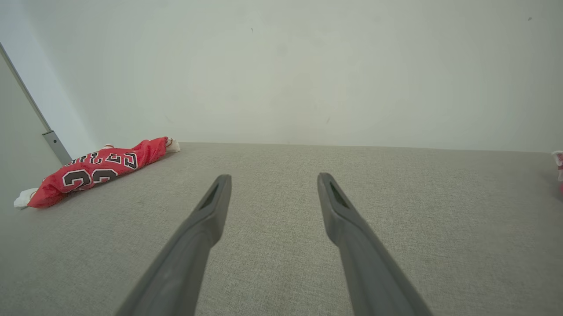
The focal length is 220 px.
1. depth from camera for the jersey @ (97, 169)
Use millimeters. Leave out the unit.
391
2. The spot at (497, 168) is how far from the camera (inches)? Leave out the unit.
11.8
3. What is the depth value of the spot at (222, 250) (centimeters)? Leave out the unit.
22.9
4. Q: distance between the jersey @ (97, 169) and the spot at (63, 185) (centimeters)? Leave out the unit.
5.5
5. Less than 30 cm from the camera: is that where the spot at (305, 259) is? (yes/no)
Yes.
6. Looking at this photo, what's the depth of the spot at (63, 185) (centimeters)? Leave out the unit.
36.1
